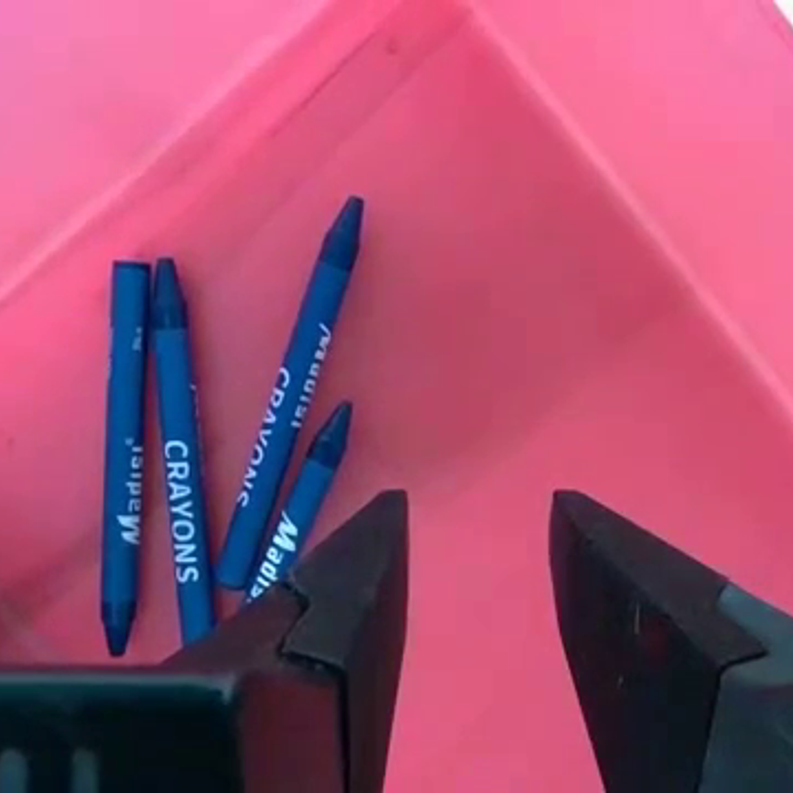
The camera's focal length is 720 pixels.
The pink-red bin at (708, 331) has a depth from the camera of 16.1 cm.
To line the gripper up with the pink-red bin at (708, 331) in its own frame, it must move 1.6 cm up.
In the left-right direction, the pink-red bin at (708, 331) is displaced from the claw by 5.3 cm right.
